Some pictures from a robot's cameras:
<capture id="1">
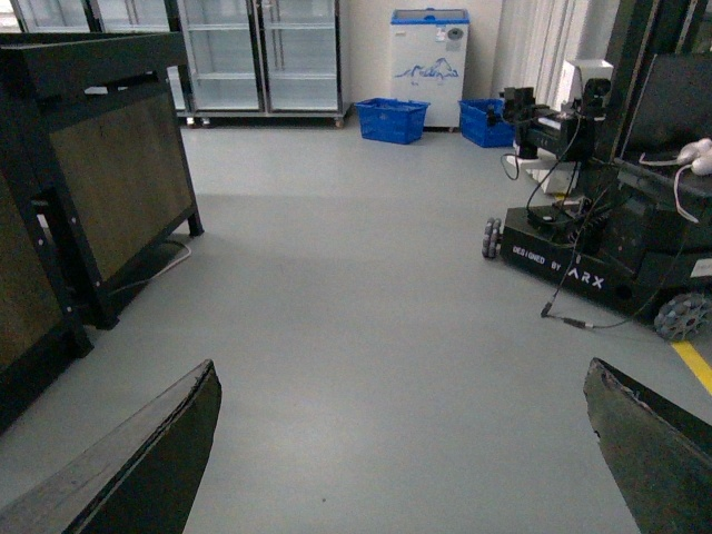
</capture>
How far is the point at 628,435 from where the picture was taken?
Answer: Approximately 8.4 cm
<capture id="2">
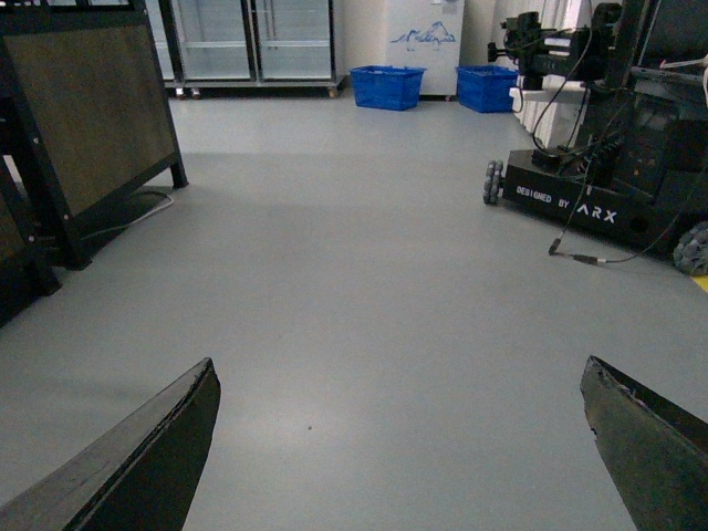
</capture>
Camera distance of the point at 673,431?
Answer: Approximately 7.5 cm
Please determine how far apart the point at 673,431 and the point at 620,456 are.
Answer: Approximately 1.4 cm
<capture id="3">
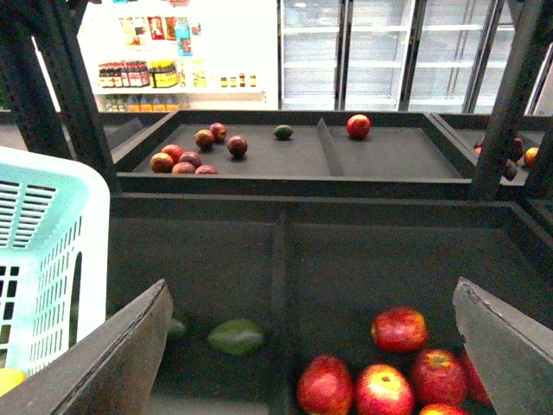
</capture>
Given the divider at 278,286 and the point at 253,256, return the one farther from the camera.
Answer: The point at 253,256
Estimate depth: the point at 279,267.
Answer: Approximately 73.9 cm
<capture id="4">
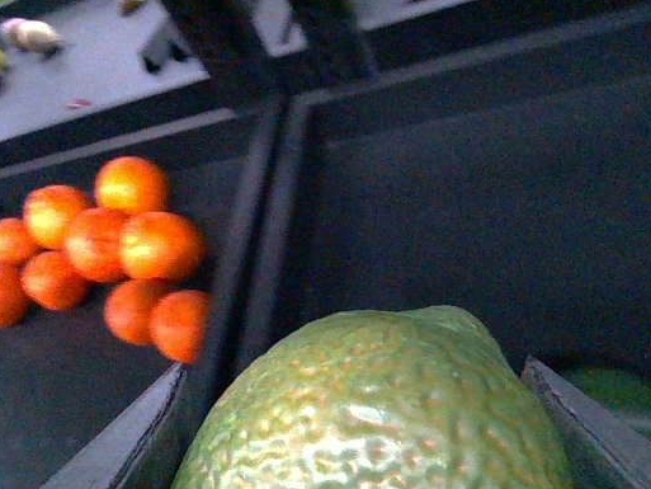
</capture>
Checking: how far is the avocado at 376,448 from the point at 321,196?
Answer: Approximately 54.0 cm
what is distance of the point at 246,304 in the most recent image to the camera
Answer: Approximately 48.0 cm
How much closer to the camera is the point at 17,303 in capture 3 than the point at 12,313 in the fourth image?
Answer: 22.9 cm
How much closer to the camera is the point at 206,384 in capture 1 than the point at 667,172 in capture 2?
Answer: 101.3 cm
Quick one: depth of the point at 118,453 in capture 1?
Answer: Approximately 7.1 cm
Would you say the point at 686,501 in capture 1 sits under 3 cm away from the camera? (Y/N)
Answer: N
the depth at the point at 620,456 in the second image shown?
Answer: Approximately 8.6 cm
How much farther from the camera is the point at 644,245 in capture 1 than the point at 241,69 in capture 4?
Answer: 40.9 cm
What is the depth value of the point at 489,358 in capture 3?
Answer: Approximately 8.4 cm
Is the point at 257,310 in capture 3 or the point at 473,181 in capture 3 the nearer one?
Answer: The point at 257,310 in capture 3
